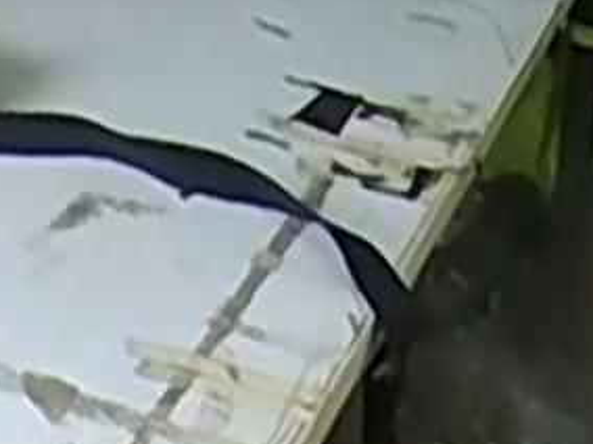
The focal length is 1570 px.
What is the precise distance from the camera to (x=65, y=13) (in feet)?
2.771

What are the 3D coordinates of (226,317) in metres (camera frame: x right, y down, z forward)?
(-0.028, 0.039, 0.631)

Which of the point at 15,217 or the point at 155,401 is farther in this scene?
the point at 15,217

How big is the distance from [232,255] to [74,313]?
3.01 inches

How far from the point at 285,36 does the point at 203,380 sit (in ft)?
0.810

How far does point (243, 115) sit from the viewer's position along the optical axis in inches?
29.42

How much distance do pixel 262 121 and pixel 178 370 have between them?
168 millimetres

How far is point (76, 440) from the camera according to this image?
580 mm

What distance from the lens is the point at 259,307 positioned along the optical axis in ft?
2.125

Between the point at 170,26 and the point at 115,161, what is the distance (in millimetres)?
133

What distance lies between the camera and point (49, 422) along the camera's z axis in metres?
0.587

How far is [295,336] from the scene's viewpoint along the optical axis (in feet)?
2.079

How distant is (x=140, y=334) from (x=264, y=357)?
0.167ft

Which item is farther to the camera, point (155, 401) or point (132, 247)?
point (132, 247)

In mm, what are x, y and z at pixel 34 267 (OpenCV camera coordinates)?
(-110, 19, 652)

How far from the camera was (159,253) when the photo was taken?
26.31 inches

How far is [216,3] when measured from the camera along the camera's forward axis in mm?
818

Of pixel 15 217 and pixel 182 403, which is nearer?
pixel 182 403

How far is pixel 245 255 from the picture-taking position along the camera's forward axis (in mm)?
663

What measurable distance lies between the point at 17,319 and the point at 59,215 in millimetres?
69

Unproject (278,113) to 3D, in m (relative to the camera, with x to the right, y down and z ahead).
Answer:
(-0.008, -0.051, 0.742)
